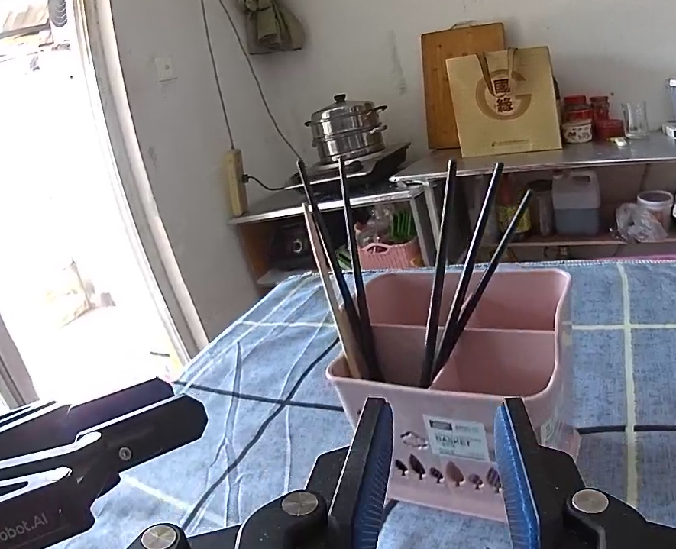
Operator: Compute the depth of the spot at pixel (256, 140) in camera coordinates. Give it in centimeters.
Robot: ~175 cm
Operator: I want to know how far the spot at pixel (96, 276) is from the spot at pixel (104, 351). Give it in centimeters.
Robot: ~108 cm
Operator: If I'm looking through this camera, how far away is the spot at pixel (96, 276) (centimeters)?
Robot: ~364 cm
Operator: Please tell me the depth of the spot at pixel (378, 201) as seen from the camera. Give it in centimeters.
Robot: ~136 cm
